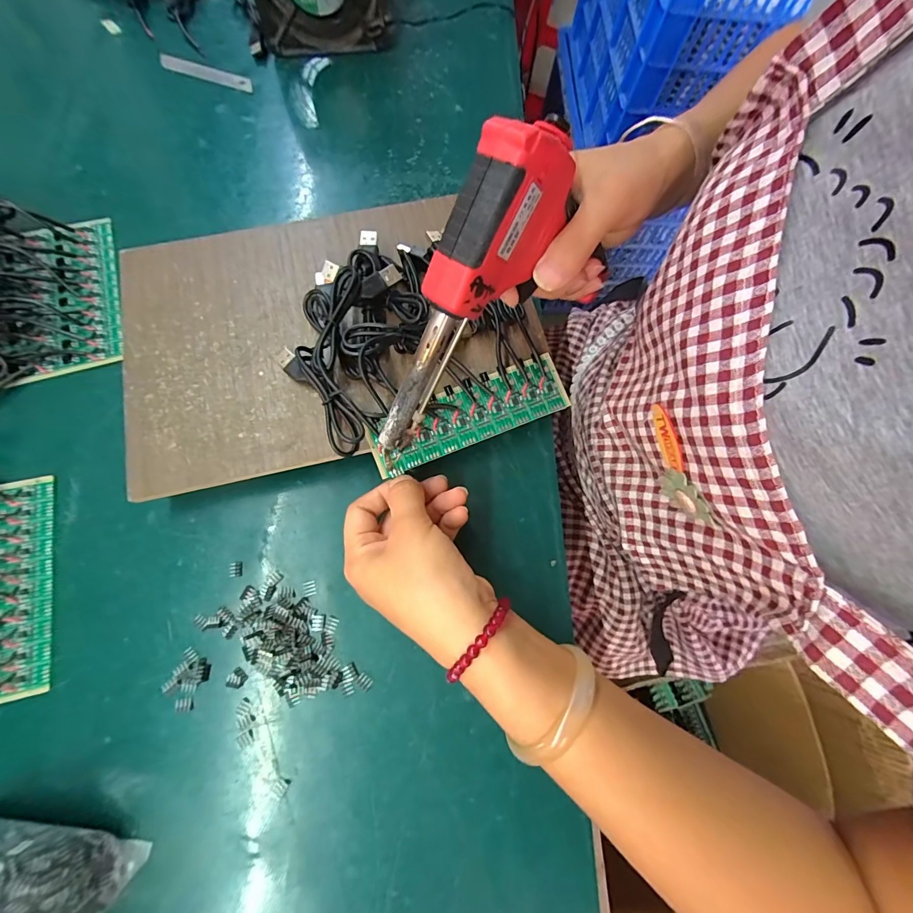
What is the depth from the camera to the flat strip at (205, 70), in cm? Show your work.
Opposite edges: (159, 60), (252, 86)
True size across the view ≈ 9.6 cm
Apparent size = √((252 - 159)² + (86 - 60)²) = 97 px
Focal length ≈ 400 px
Depth = focal length × true size / apparent size = 400 × 9.6 / 97 = 39.6 cm
